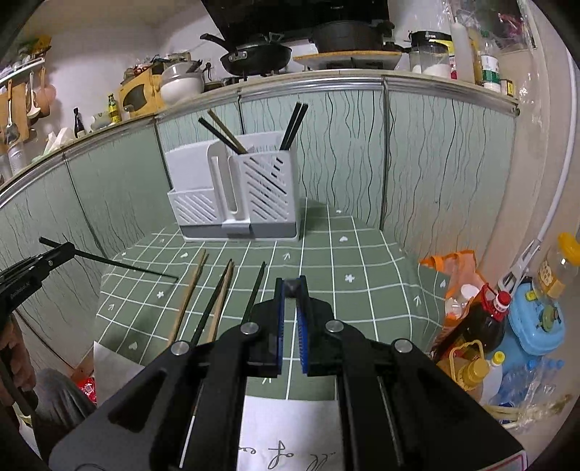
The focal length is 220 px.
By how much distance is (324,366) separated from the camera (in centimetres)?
6.7

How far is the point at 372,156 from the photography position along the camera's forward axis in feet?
1.93

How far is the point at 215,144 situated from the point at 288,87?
366 millimetres

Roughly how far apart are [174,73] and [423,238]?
1132 mm

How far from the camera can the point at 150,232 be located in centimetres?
86.8

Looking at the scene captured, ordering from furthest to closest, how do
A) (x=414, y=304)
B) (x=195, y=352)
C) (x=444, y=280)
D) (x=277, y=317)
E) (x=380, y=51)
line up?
(x=380, y=51) > (x=444, y=280) > (x=414, y=304) > (x=277, y=317) > (x=195, y=352)

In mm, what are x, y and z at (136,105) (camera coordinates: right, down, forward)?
(-870, -729, 911)

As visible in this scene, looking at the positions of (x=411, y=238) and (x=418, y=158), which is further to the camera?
(x=411, y=238)

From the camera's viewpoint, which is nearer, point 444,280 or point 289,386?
point 289,386

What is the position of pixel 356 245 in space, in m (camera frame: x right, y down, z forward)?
(0.120, 0.024, 0.375)

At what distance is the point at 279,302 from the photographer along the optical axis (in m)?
0.10

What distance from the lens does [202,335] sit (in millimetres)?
247

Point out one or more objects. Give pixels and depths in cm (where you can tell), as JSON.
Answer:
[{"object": "green checked table", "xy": [344, 261], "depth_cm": 34.2}, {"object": "blue box", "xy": [536, 319]}, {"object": "white utensil holder", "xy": [231, 191], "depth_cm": 36.9}, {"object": "dark chopstick", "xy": [122, 265]}]

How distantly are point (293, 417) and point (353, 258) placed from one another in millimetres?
251

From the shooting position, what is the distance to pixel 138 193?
0.78 m

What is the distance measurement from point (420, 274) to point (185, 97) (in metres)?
0.94

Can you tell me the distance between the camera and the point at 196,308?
0.28m

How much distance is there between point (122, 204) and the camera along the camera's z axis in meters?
0.71
